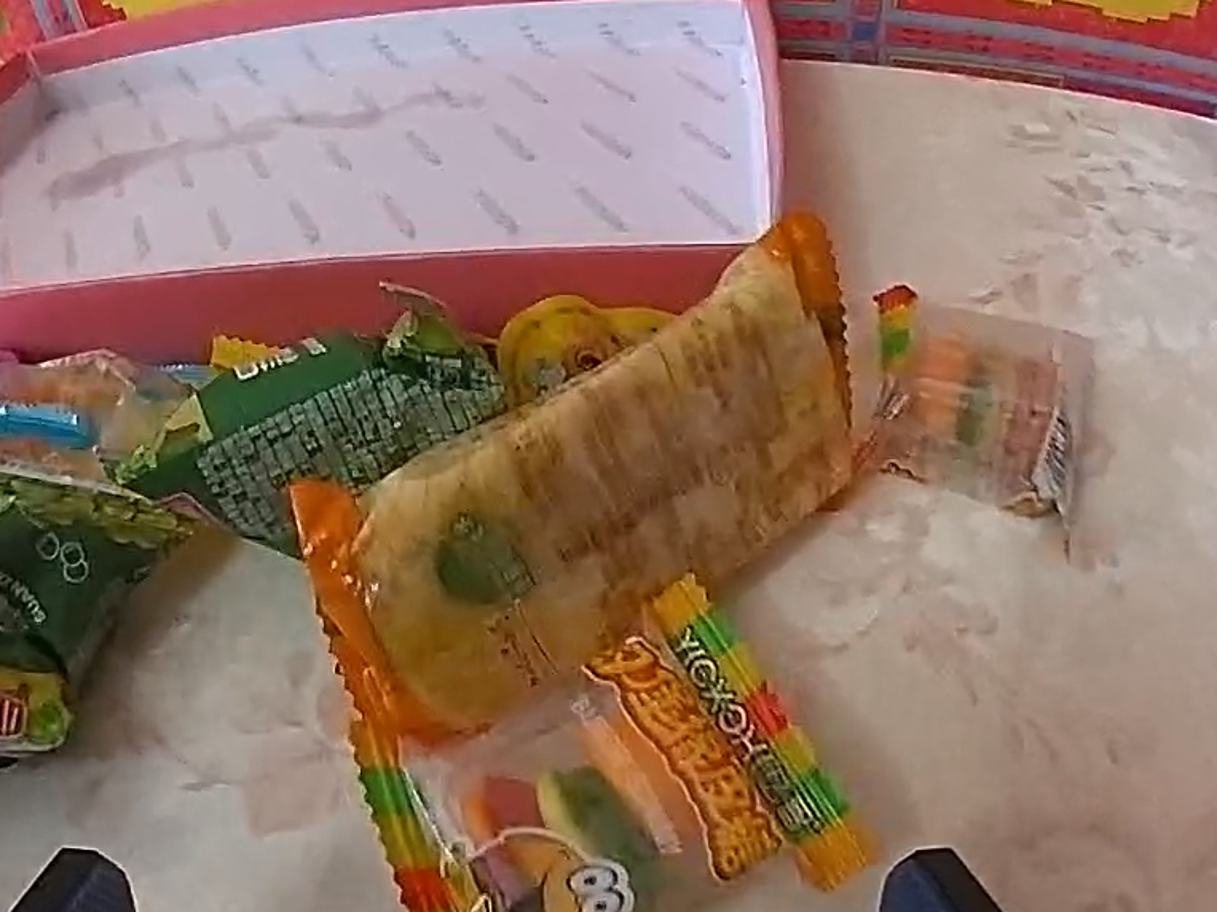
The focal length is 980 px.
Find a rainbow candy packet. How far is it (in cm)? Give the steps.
Pixel: (565, 834)
Endpoints: (402, 900), (805, 734)
Size in pixels = √((805 - 402)² + (900 - 734)²) = 436 px
Real size ≈ 5.7 cm
Depth = focal length × real size / size in pixels = 980 × 5.7 / 436 = 12.8 cm
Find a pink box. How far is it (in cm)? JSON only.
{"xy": [511, 136], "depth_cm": 25.8}
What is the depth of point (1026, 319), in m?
0.190
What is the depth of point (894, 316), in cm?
18.1
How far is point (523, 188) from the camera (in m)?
0.240
